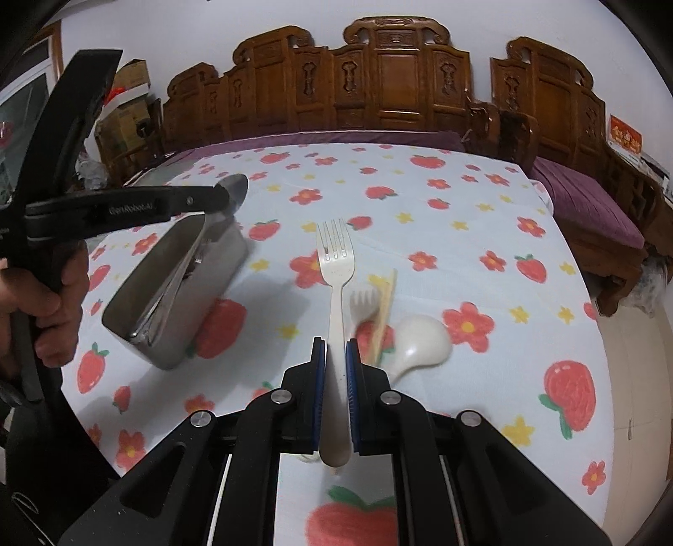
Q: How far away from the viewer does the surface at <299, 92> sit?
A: Depth: 1.102 metres.
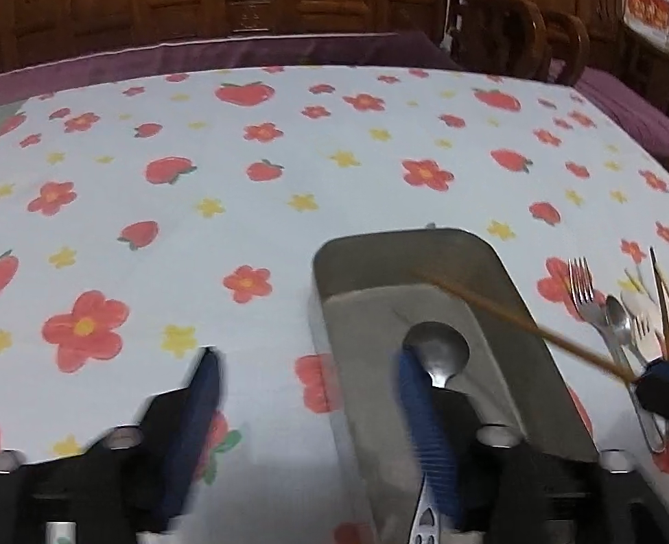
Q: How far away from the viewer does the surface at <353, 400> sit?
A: Depth: 0.244 metres.
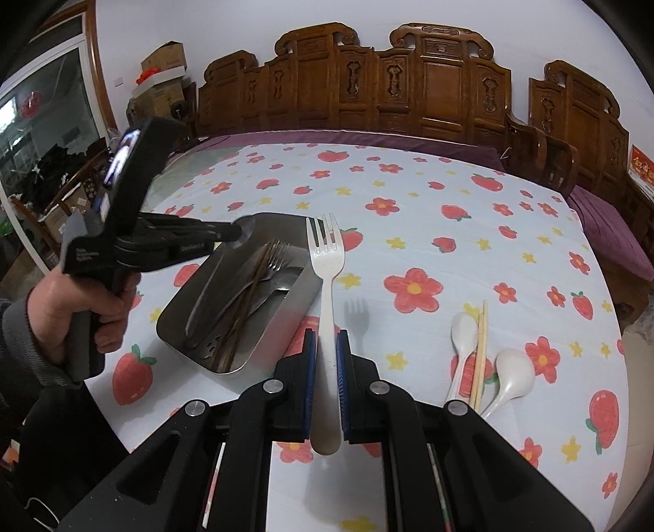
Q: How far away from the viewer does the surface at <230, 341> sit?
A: Depth: 0.253 metres.
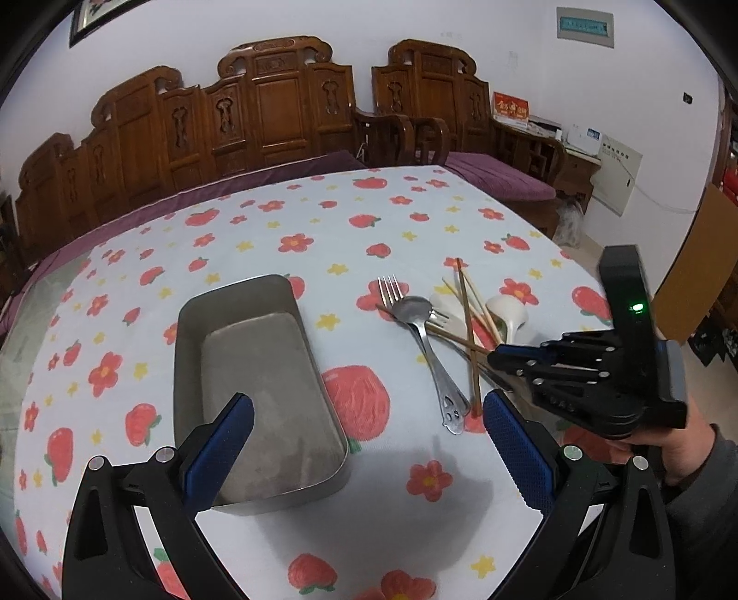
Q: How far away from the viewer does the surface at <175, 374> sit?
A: Depth: 0.191 metres.
